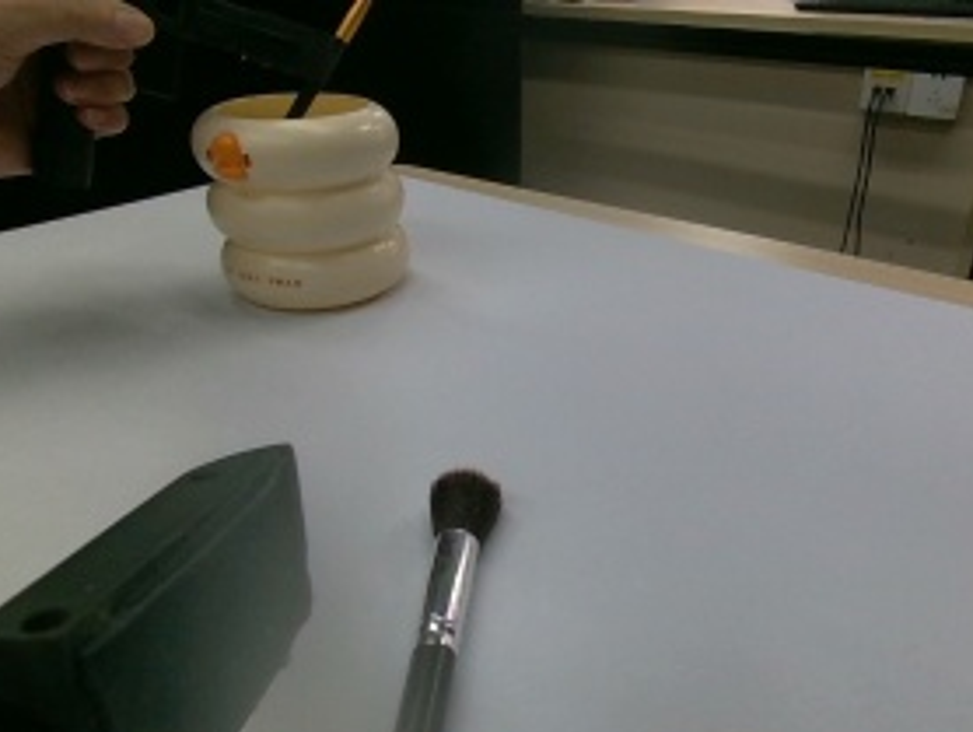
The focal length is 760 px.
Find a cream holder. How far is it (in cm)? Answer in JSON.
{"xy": [302, 190], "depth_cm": 37.5}
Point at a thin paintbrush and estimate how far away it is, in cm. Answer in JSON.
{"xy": [302, 103], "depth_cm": 38.8}
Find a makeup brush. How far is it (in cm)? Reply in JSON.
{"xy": [463, 492], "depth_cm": 25.3}
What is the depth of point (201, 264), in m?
0.47
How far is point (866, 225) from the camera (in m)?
1.50
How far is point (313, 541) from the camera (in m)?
0.25
